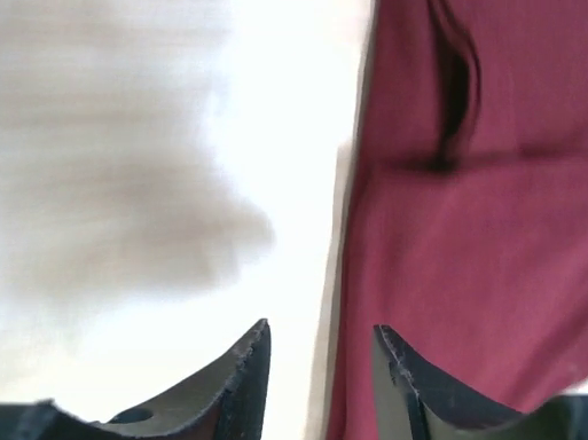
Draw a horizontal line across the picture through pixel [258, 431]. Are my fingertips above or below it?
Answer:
The fingertips appear above pixel [258, 431] in the picture.
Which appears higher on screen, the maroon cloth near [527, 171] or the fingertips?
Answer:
The maroon cloth near [527, 171] is higher in the camera image.
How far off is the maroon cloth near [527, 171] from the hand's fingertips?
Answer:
Measured at the fingertips, my distance to the maroon cloth near [527, 171] is 0.127 m.
